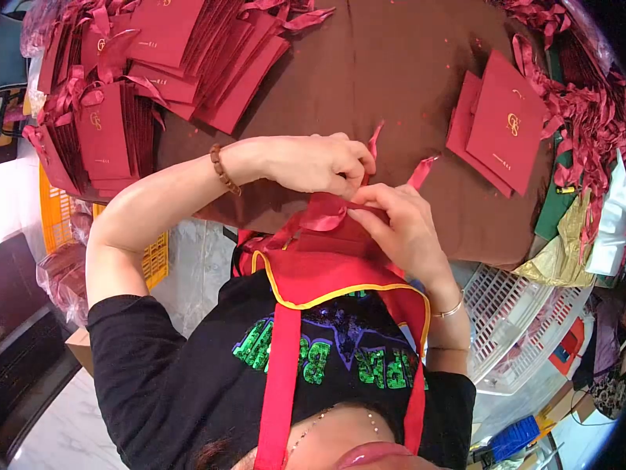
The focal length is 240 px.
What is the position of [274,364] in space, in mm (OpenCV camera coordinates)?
(-31, 108, 179)

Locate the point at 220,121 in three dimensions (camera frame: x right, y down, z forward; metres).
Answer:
(-0.111, -0.140, 0.256)

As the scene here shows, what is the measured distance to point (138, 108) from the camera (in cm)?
22.8

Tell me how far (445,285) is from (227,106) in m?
0.325

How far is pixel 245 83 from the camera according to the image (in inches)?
9.34

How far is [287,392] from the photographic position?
16.0 cm

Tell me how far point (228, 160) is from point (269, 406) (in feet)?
0.657

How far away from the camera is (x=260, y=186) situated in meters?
0.301

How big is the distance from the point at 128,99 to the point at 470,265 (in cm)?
120.4

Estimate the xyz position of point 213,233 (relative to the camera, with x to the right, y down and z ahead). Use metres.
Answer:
(-0.400, -0.007, 0.910)

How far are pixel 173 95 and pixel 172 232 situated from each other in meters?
0.856

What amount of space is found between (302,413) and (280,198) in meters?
0.247

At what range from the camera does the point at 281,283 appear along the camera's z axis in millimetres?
248

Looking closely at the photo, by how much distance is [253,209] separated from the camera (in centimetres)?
31.5

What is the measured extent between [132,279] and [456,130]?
15.62 inches

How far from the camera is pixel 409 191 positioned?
0.252 m

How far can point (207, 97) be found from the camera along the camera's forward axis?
227 mm

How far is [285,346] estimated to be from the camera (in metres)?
0.191
